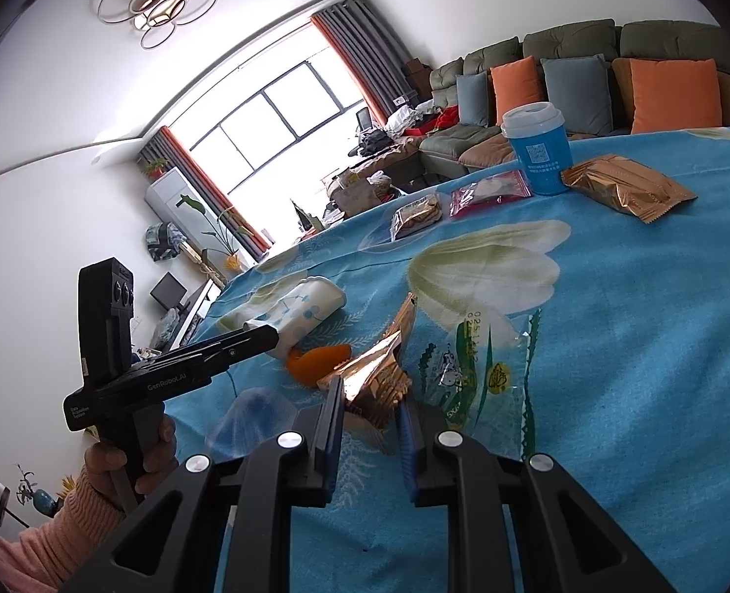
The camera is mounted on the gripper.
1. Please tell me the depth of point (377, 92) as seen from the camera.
3.07 m
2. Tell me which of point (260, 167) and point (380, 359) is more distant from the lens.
Point (260, 167)
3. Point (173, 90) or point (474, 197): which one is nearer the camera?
Point (474, 197)
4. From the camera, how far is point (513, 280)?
0.18 m
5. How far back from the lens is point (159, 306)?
2.45 m
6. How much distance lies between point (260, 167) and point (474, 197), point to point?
5.13 m
